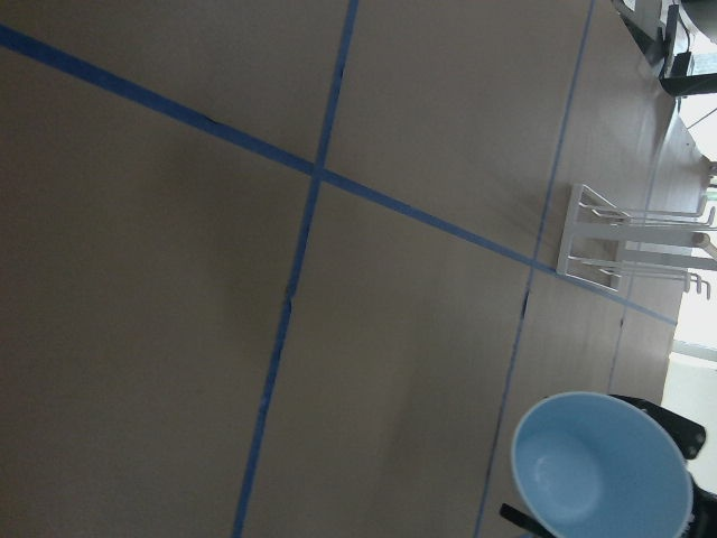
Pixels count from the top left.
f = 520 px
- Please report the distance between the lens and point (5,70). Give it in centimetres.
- I'd estimate 26.3 centimetres.
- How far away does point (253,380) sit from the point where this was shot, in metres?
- The camera is 0.392 metres from point (253,380).
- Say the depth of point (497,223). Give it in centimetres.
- 59.3 centimetres.
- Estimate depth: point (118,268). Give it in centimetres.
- I'd say 31.4 centimetres.
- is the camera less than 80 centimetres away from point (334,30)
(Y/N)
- Y
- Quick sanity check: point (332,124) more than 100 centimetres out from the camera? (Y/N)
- N
